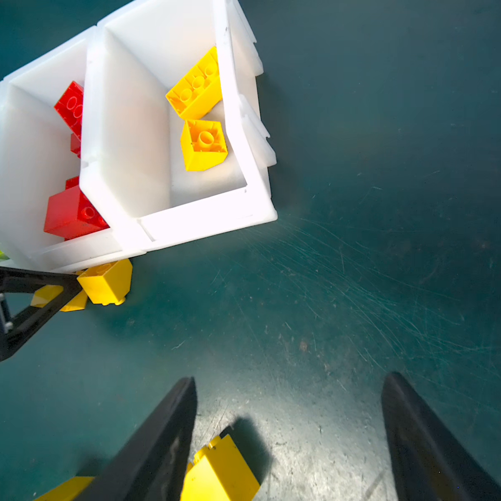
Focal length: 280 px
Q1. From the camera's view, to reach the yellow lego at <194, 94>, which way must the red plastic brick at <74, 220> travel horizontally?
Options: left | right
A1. right

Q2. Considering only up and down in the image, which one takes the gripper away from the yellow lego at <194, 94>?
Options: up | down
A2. down

